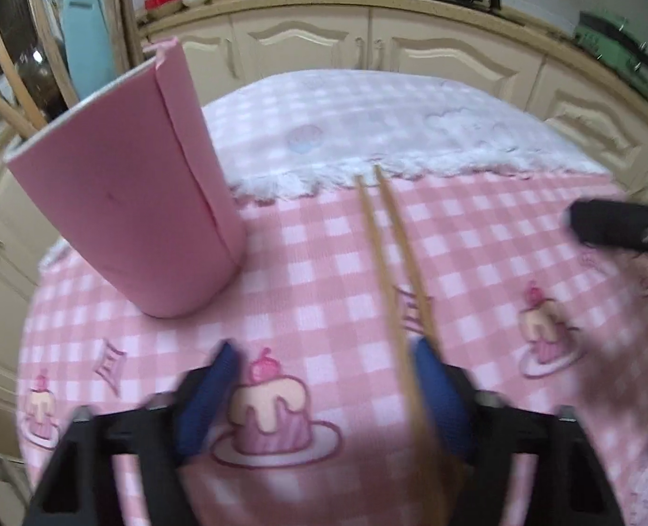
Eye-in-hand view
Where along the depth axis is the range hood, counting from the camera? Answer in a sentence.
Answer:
I can't find the range hood in this picture.
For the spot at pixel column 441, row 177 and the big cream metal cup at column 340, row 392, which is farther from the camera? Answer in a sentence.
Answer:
I can't tell, because I don't see any big cream metal cup.
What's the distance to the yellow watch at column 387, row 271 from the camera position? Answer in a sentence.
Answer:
I can't answer that: there isn't a yellow watch in the photo.
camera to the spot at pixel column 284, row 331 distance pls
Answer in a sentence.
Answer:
The depth is 12.7 cm.
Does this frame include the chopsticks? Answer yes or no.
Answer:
Yes
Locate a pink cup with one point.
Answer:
column 133, row 206
